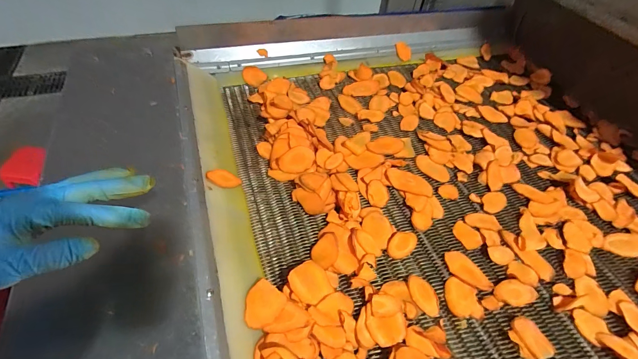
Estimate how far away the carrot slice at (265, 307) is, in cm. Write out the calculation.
Edges: (278, 289), (247, 326)
Physical span ≈ 5.4 cm
Span in pixels = √((278 - 247)² + (326 - 289)²) = 48 px
Focal length ≈ 300 px
Depth = focal length · physical span / span in pixels = 300 · 5.4 / 48 = 33.8 cm
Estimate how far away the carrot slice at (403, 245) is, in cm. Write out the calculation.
Edges: (387, 245), (416, 245)
Physical span ≈ 4.2 cm
Span in pixels = 416 - 387 = 29 px
Depth = focal length · physical span / span in pixels = 300 · 4.2 / 29 = 43.4 cm
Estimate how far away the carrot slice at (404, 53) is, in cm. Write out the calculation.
Edges: (402, 42), (402, 61)
Physical span ≈ 4.8 cm
Span in pixels = 61 - 42 = 19 px
Depth = focal length · physical span / span in pixels = 300 · 4.8 / 19 = 75.8 cm
